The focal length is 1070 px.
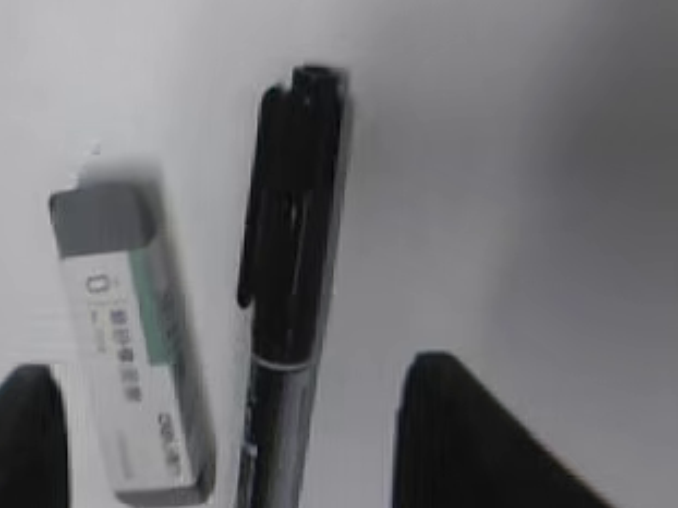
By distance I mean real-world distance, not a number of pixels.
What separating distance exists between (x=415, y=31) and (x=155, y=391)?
0.073 meters

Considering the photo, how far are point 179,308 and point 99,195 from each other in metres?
0.027

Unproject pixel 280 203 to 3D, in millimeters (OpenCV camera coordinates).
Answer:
(-9, -8, 169)

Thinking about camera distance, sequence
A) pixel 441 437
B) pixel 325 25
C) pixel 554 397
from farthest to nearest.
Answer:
pixel 554 397, pixel 325 25, pixel 441 437

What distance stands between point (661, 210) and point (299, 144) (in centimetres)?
5.9

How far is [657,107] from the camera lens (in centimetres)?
17.0

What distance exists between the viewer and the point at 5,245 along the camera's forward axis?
0.183m

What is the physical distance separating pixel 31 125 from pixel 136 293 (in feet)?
0.109

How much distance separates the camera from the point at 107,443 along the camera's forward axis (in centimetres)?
18.4

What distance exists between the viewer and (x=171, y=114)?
173mm

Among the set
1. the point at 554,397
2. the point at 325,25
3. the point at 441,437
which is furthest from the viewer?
the point at 554,397

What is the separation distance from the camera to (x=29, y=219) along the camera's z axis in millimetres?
181

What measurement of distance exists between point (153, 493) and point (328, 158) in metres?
0.069

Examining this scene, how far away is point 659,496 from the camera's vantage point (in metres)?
0.194

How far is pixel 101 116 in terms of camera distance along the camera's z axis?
174 mm

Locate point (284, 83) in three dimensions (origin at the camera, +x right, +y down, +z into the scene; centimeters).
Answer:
(-0.9, -2.7, 17.0)

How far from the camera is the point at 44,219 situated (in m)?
0.181

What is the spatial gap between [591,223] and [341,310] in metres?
0.043

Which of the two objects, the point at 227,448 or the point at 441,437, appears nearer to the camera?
the point at 441,437

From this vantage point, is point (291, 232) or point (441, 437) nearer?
point (441, 437)

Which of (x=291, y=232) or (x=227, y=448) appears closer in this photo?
(x=291, y=232)

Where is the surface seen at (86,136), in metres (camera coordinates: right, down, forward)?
(-0.042, -0.020, 0.175)

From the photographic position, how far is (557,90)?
17.0cm
